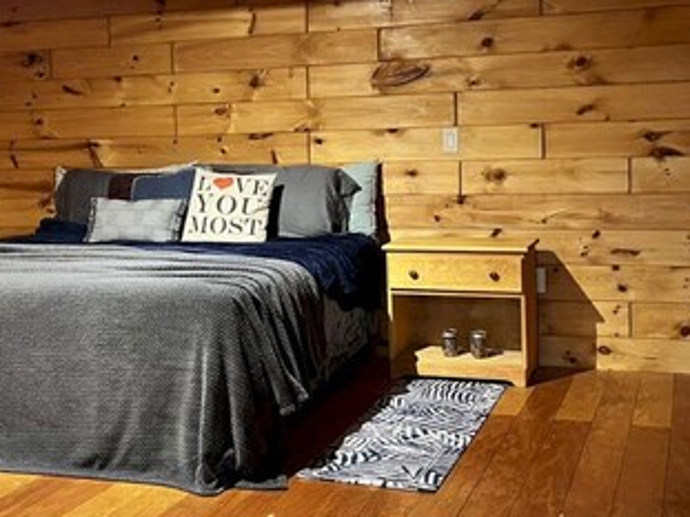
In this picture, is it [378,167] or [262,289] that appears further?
[378,167]

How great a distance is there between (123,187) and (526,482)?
253 centimetres

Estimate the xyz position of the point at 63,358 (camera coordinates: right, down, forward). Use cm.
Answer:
(-88, 31, 322)

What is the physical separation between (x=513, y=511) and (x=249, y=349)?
0.88m

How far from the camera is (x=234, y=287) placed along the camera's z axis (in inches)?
126

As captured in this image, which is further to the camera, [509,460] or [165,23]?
[165,23]

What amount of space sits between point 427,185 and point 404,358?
0.78 meters

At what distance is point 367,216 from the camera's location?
466cm

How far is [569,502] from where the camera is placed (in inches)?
120

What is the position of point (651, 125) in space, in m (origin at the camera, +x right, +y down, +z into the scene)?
(1.27, -0.56, 4.44)

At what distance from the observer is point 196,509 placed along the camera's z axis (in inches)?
118

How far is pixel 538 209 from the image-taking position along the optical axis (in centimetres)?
463

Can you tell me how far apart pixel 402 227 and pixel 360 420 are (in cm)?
121

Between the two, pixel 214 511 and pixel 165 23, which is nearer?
pixel 214 511

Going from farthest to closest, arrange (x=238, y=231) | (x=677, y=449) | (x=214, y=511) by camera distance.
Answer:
(x=238, y=231) → (x=677, y=449) → (x=214, y=511)

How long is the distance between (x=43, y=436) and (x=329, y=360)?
1115 mm

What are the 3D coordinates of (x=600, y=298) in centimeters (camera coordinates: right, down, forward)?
(109, 17, 460)

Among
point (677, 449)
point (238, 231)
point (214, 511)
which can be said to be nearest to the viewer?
point (214, 511)

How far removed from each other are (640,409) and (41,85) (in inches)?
128

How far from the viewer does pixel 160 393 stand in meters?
3.16

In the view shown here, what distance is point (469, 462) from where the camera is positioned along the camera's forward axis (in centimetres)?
340

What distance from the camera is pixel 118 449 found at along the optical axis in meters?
3.22

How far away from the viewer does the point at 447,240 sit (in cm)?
458
